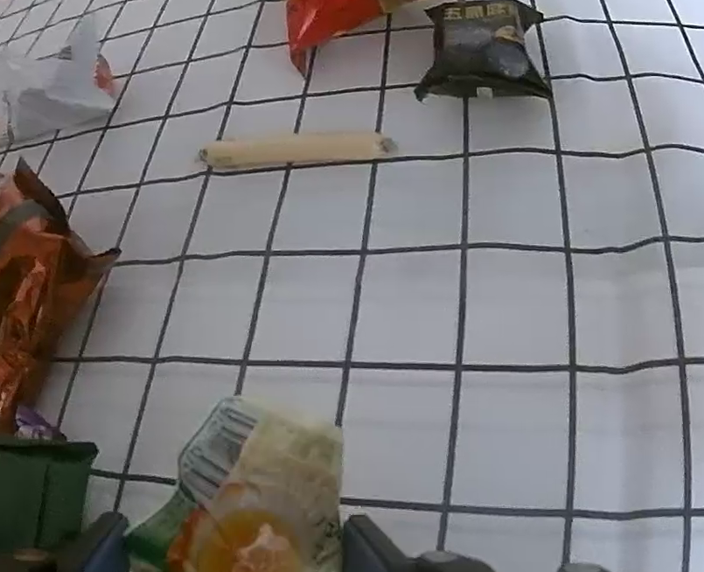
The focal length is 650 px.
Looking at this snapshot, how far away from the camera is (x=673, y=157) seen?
23.3cm

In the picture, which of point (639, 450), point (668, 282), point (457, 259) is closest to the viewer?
point (639, 450)

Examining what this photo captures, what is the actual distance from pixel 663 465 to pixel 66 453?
193mm

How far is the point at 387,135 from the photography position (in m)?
0.27

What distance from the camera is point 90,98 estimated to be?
1.034ft

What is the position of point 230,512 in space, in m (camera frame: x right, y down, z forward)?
(-0.023, 0.044, 0.120)

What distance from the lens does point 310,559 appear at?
0.396 ft

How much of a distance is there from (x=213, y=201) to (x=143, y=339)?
0.228 ft

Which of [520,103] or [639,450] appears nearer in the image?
[639,450]

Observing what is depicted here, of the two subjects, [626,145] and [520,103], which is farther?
[520,103]

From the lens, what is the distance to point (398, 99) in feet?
0.93

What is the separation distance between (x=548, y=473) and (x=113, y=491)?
148 millimetres

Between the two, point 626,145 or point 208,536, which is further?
point 626,145

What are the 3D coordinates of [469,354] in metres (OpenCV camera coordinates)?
(0.039, 0.022, 0.211)

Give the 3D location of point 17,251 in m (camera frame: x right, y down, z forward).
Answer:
(-0.126, -0.016, 0.225)

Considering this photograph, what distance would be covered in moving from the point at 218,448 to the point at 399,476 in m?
0.08

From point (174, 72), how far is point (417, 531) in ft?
0.90

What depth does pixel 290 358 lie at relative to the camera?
8.85 inches

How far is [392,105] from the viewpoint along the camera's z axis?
28.3cm

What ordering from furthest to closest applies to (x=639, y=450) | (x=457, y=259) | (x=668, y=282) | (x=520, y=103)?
1. (x=520, y=103)
2. (x=457, y=259)
3. (x=668, y=282)
4. (x=639, y=450)

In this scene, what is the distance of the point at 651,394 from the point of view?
186 mm

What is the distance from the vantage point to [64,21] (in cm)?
42.5

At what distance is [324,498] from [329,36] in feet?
0.81
